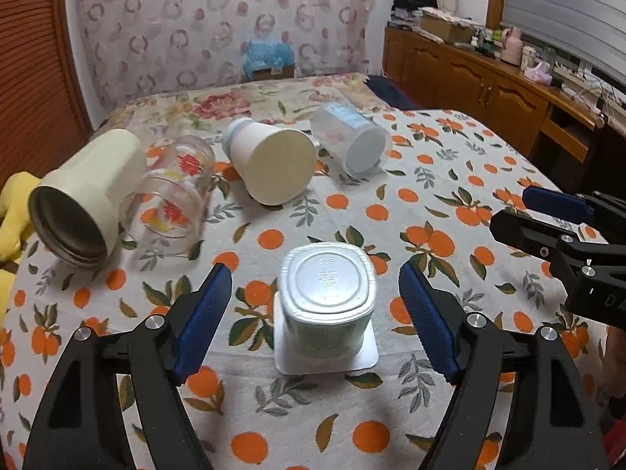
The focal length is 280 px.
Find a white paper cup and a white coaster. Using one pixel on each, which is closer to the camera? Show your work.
White paper cup: at (275, 161), depth ~ 22.5 cm
White coaster: at (290, 363), depth ~ 14.2 cm
Depths: 14.2 < 22.5
Answer: white coaster
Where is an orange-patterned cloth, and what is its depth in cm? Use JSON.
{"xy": [449, 173], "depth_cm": 29.4}
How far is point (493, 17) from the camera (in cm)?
131.6
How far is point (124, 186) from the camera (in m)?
0.21
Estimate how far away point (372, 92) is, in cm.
126.2
